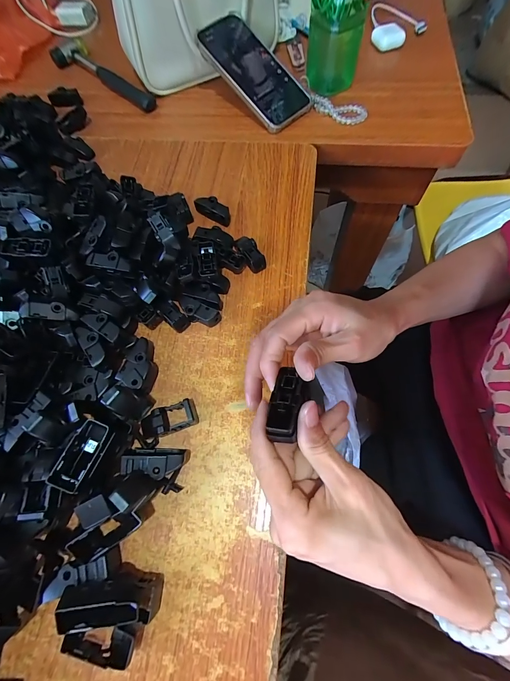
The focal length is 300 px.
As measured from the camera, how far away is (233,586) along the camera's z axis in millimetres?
225

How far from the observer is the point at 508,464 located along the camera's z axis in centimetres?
20.8

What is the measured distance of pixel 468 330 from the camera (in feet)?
1.009

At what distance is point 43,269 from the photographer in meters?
0.274

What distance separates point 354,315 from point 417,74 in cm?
48.0

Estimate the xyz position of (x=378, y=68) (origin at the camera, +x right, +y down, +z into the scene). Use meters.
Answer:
(0.189, -0.416, 0.454)

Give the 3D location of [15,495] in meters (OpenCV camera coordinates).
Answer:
(-0.183, 0.118, 0.227)

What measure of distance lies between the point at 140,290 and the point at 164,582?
0.800ft

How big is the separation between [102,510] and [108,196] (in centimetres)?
29.6

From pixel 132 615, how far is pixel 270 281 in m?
0.299

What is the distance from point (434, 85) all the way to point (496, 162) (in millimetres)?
1266

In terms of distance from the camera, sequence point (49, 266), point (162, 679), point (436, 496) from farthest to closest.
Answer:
point (436, 496)
point (49, 266)
point (162, 679)

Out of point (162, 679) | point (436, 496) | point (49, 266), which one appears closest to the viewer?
point (162, 679)

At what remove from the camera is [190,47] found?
40.2 centimetres

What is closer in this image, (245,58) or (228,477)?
(228,477)

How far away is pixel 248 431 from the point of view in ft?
0.880

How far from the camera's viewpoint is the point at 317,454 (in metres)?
0.177

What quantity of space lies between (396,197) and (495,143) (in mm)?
1283

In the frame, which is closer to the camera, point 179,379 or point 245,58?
point 179,379

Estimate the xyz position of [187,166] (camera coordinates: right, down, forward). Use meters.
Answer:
(-0.089, -0.232, 0.396)

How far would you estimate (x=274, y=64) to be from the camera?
41.1cm

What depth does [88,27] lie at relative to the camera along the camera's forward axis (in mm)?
567

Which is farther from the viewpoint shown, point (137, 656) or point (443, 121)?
point (443, 121)
